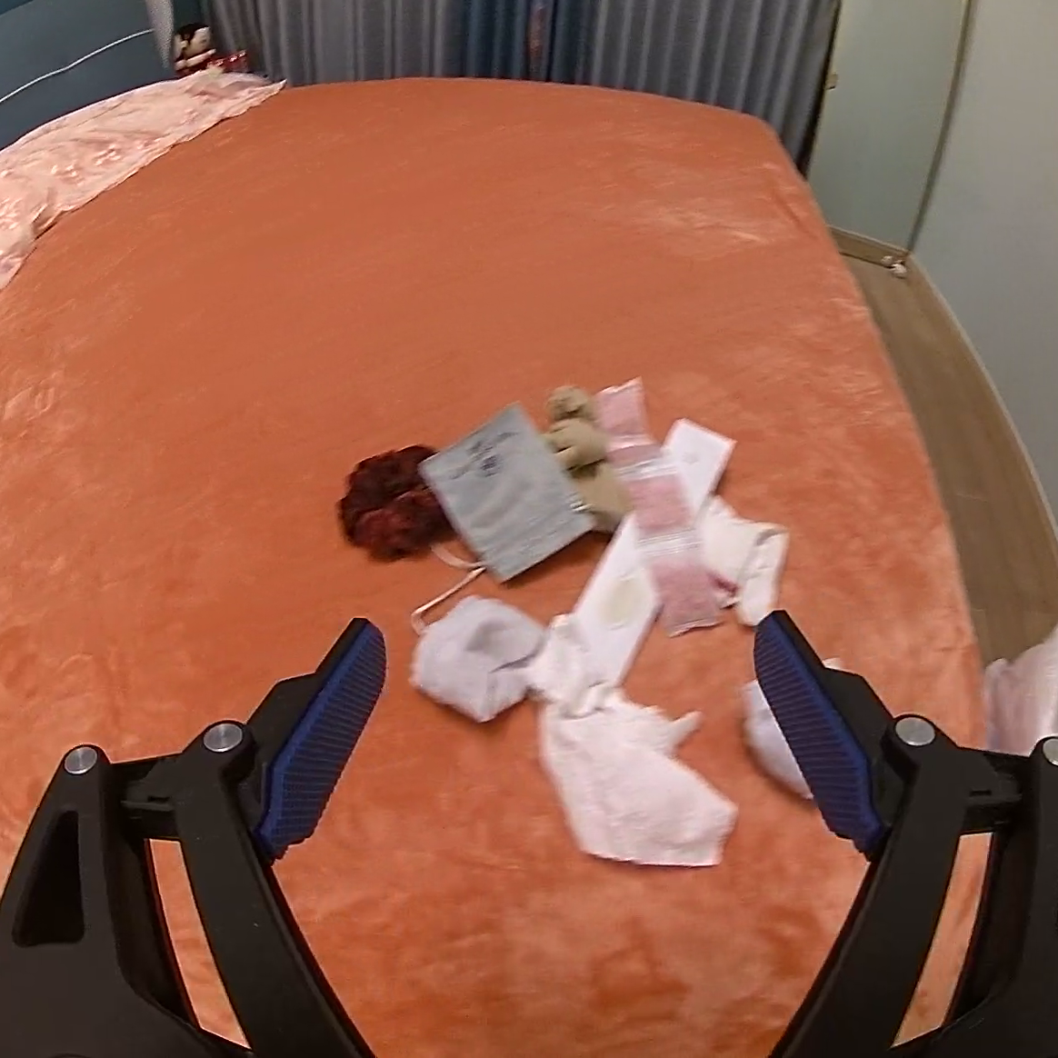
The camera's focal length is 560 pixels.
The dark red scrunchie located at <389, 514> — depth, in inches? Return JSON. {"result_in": 13.7}
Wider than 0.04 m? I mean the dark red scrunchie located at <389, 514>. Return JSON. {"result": true}
